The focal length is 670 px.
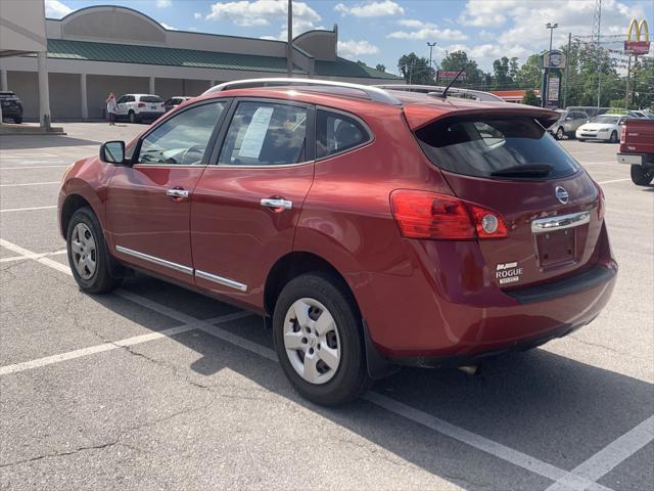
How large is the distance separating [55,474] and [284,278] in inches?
65.3

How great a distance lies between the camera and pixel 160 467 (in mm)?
3244

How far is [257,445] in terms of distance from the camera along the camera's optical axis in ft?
11.4

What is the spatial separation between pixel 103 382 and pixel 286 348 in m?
1.17

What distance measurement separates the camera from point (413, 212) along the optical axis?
3373 millimetres

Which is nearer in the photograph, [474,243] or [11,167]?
[474,243]

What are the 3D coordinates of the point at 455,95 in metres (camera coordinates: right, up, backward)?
(0.90, 1.05, -4.73)

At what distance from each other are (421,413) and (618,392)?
1.33 meters

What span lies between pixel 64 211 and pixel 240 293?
8.55 ft

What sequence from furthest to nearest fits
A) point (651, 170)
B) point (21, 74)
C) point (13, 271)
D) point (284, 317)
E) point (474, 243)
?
1. point (21, 74)
2. point (651, 170)
3. point (13, 271)
4. point (284, 317)
5. point (474, 243)

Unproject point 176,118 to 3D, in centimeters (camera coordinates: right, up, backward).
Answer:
(-114, 97, -511)

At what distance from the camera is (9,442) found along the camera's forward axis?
11.3ft

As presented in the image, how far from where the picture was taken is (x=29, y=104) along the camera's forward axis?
45.8m

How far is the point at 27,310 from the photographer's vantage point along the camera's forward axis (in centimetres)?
550

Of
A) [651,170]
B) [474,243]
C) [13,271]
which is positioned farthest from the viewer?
[651,170]

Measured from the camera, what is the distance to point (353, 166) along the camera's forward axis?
3.74 m

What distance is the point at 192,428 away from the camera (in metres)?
3.63

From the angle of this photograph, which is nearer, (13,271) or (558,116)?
(558,116)

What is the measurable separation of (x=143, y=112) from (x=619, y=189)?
31.8 meters

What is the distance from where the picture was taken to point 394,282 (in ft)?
11.2

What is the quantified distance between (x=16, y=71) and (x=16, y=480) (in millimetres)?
45905

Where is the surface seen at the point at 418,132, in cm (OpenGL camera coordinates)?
(49, 60, -358)

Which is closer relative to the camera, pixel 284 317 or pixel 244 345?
pixel 284 317
